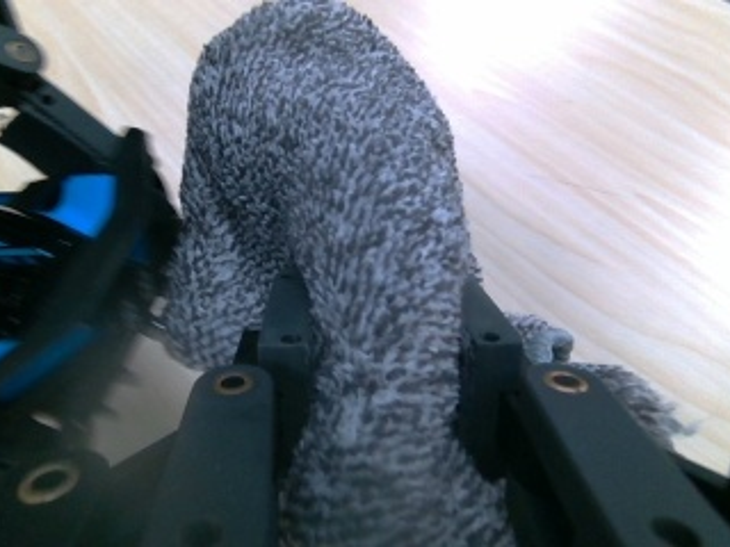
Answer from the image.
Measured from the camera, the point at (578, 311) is 22.0 cm away.
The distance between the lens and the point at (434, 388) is 7.5 cm.
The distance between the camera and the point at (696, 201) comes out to 25.2 cm.
